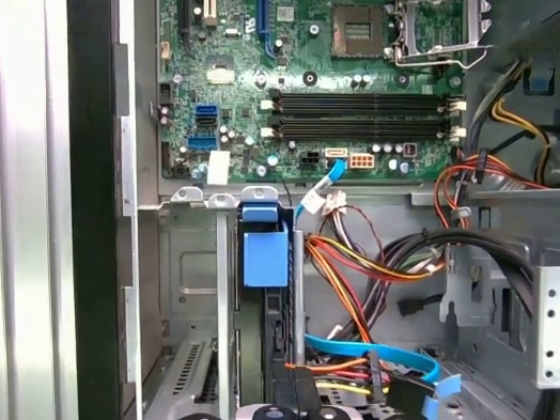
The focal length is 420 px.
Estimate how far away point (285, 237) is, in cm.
20.2
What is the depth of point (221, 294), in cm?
20.4
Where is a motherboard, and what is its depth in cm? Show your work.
Pixel: (283, 76)
Edge pixels: (159, 71), (462, 71)
Apparent size = 462 - 159 = 303 px
Physical size ~ 24.1 cm
Depth = focal length * physical size / apparent size = 420 * 24.1 / 303 = 33.4 cm
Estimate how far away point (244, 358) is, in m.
0.21
